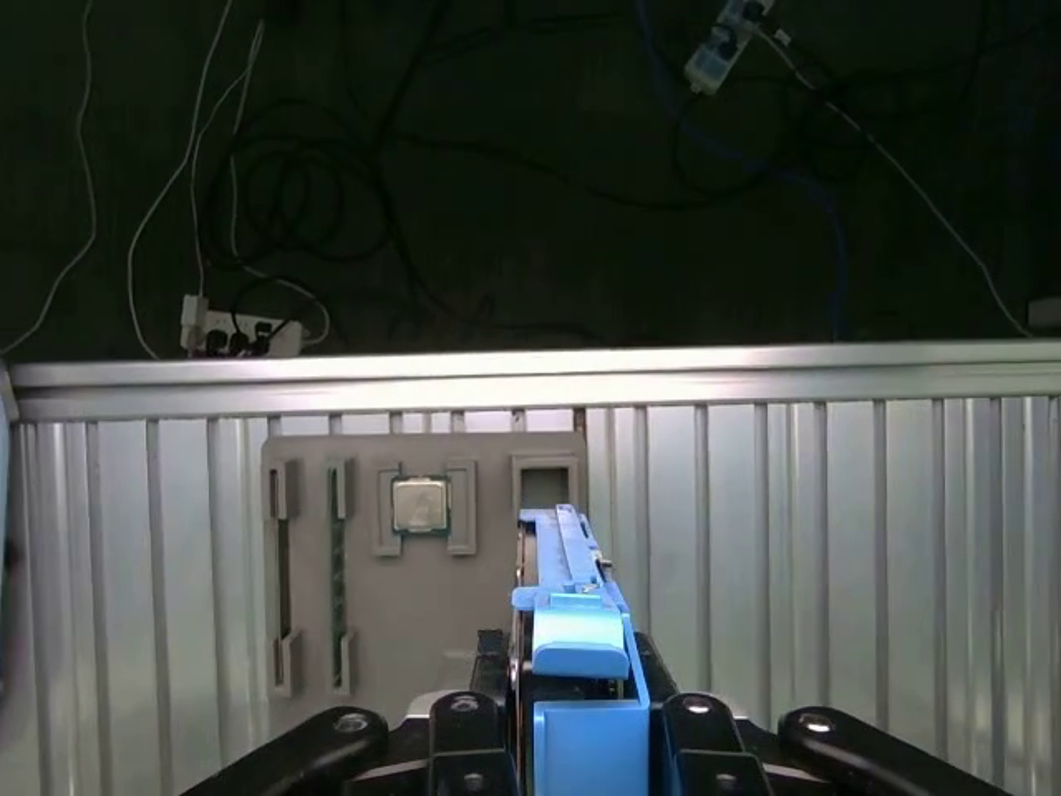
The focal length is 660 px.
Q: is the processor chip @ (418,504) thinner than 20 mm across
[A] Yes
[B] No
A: B
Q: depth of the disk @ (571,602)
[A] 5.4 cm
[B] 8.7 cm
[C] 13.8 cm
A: C
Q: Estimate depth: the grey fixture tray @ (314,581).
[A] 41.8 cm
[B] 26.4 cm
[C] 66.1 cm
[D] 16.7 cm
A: A
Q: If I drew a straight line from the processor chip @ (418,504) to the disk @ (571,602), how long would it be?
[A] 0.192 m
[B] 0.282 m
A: B
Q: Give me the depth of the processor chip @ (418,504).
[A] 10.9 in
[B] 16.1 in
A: B
